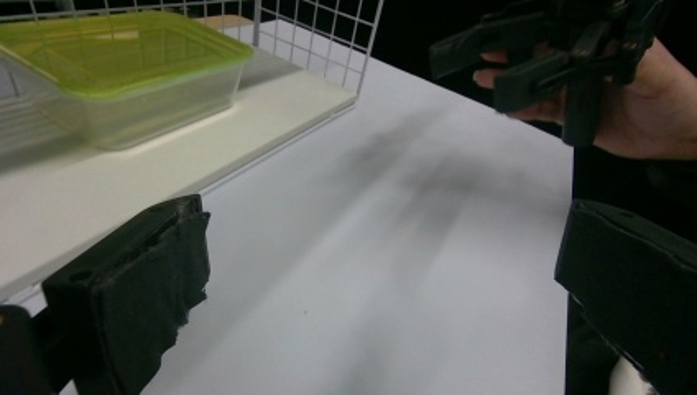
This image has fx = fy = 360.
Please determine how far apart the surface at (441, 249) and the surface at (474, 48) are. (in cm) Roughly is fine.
15 cm
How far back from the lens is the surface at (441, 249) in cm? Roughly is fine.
27 cm
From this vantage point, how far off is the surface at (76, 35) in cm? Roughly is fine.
27 cm
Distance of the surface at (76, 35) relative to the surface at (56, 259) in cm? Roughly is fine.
19 cm
